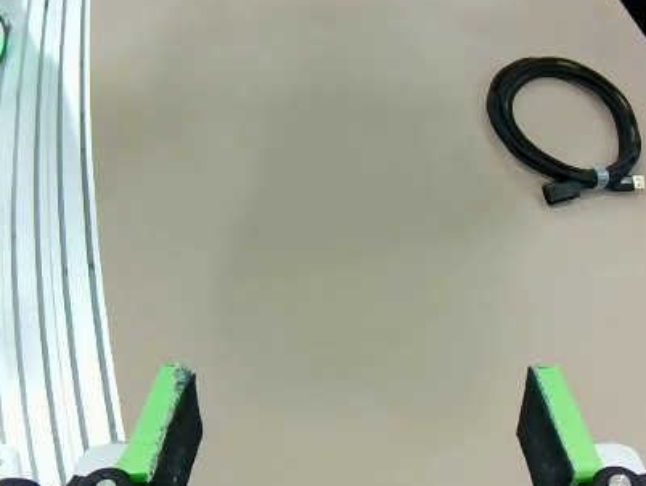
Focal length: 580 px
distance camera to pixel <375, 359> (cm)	40.1
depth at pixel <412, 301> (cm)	42.1
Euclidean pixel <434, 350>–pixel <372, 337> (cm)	4.6
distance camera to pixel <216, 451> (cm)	36.8
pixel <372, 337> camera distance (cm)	40.7
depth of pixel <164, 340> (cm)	39.9
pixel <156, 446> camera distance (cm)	11.2
